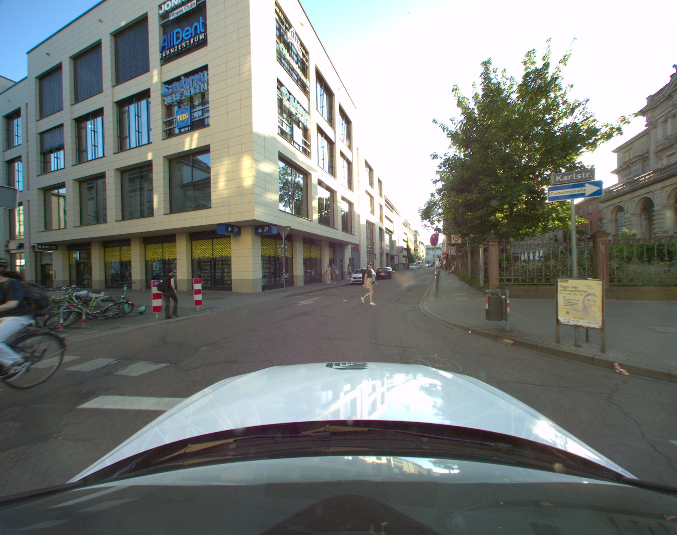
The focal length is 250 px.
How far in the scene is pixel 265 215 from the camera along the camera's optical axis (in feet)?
43.4

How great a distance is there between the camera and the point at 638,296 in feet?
28.8

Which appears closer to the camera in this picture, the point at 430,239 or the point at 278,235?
the point at 430,239

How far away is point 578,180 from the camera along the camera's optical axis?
4.73m

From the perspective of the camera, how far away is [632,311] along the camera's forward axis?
751 cm

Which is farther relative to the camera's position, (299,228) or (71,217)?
(71,217)

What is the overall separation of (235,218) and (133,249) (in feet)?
35.5

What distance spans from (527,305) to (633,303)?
329cm

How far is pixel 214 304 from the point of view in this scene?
36.6 ft

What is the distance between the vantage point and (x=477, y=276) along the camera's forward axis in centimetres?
1604

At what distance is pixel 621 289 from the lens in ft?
29.4

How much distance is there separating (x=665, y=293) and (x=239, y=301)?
53.7ft

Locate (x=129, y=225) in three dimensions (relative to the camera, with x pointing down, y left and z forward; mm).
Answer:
(-2506, 13556, 16062)

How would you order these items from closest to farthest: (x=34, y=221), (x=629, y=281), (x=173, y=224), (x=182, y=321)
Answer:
(x=182, y=321) → (x=629, y=281) → (x=173, y=224) → (x=34, y=221)

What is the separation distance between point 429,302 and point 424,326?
451 centimetres

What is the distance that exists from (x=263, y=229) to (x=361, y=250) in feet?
67.2

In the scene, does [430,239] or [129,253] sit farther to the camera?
[129,253]

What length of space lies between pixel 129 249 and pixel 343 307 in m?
18.3

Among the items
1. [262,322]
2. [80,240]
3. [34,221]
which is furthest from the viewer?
[34,221]

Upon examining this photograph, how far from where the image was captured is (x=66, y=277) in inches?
846

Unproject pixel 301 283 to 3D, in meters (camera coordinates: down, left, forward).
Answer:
(1.27, 3.16, 19.12)

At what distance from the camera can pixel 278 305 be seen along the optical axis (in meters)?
11.0

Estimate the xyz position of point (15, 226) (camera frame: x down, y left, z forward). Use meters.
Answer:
(-3.91, 33.06, 25.54)
